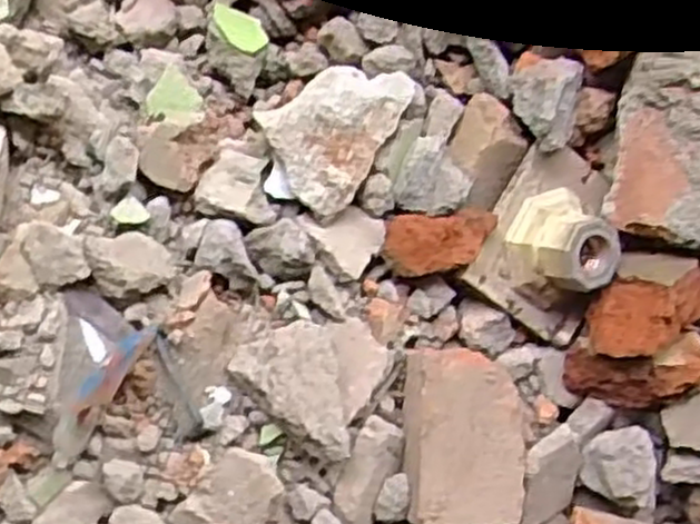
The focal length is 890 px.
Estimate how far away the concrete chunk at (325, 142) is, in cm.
64.2
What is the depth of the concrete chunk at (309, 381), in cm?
61.6
